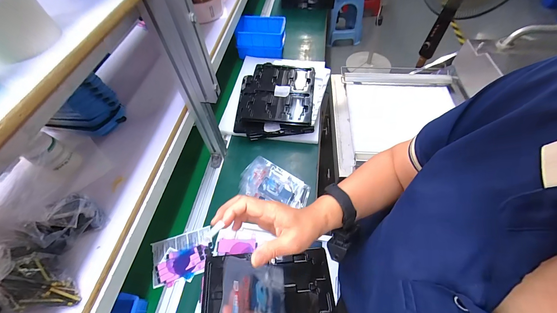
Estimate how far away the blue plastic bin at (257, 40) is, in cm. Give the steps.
Edges: (234, 35), (285, 35)
True span ≈ 21.7 cm
Apparent span = 285 − 234 = 51 px
Focal length ≈ 240 px
Depth = focal length × true span ÷ apparent span = 240 × 21.7 ÷ 51 = 102.1 cm
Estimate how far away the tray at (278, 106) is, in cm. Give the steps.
Edges: (240, 93), (313, 93)
True span ≈ 25.2 cm
Apparent span = 313 − 240 = 73 px
Depth = focal length × true span ÷ apparent span = 240 × 25.2 ÷ 73 = 82.8 cm
